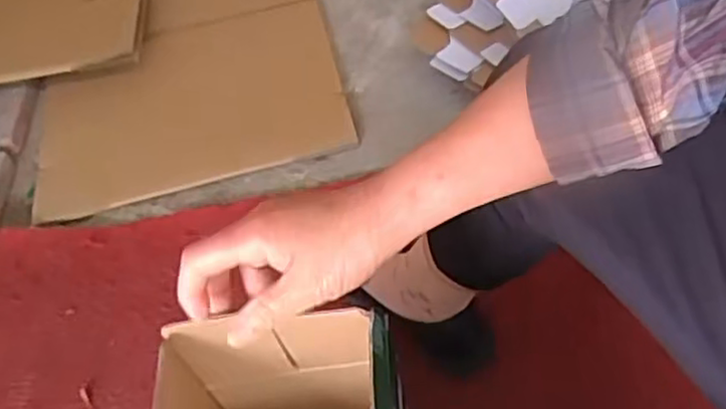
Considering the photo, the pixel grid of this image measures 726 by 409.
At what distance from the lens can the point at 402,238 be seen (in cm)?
39.2

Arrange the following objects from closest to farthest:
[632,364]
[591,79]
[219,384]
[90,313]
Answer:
[591,79] < [219,384] < [632,364] < [90,313]

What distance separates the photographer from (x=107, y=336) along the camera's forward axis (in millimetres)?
862

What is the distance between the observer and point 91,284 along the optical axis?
2.947ft

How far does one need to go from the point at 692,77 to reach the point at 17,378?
2.595 feet

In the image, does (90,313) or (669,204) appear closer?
(669,204)

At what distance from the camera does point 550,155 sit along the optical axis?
0.372 meters

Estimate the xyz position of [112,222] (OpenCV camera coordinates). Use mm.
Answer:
(-332, 21, 985)

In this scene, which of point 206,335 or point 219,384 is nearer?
point 206,335

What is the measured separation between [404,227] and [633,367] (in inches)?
17.54

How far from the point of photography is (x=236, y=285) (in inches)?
17.66

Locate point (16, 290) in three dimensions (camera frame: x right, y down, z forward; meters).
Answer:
(-0.407, 0.099, 0.890)

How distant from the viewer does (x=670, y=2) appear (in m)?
0.335

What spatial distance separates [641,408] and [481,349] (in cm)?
17.3

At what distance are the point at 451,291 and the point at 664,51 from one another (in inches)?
15.94

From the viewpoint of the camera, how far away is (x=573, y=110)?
0.356 meters

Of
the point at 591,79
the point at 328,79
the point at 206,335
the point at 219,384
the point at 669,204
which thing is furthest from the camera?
the point at 328,79

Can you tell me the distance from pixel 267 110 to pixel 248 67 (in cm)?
8.5

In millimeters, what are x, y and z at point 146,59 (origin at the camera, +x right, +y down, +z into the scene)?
(-345, -234, 1147)

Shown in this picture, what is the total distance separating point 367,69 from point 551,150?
76.1cm

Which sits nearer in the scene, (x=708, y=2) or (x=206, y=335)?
(x=708, y=2)

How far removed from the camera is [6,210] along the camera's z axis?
1020mm

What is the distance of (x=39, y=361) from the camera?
0.852 metres
